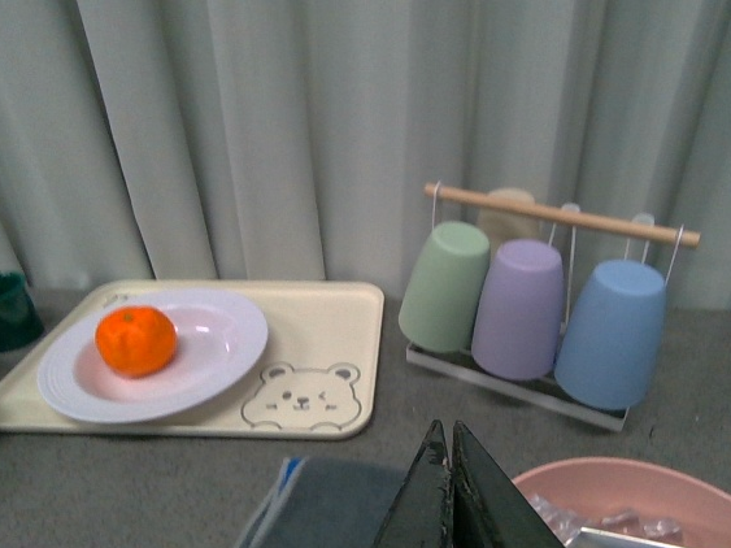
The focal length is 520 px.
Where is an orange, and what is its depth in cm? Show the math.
Position in the image: (135, 338)
Edges: (135, 307), (135, 377)
Span in pixels = 377 - 307 = 70 px
Actual span ≈ 7.1 cm
Distance = focal length · actual span / span in pixels = 520 · 7.1 / 70 = 52.7 cm
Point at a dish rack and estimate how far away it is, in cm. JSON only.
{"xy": [542, 392], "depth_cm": 49.2}
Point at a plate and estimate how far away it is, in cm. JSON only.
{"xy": [222, 327], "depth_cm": 60.0}
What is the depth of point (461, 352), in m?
0.521
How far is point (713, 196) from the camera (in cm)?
59.9
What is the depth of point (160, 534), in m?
0.386
